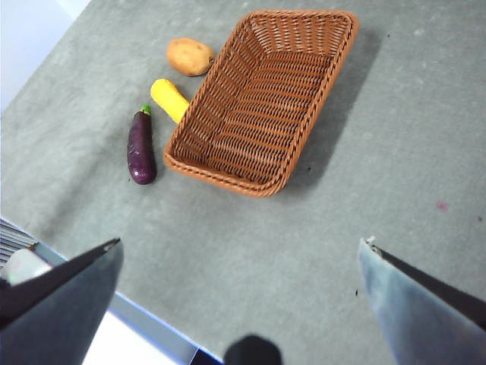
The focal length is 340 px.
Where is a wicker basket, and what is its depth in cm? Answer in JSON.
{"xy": [238, 140], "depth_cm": 51.5}
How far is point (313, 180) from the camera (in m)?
0.448
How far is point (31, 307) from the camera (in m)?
0.078
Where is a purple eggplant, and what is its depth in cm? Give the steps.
Pixel: (142, 167)
Opposite edges: (127, 146), (152, 143)
Apparent size = √((152 - 127)² + (146 - 143)²) = 25 px
Real size ≈ 3.9 cm
Distance = focal length · real size / apparent size = 340 · 3.9 / 25 = 53.0 cm
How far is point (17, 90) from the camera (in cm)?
83.4
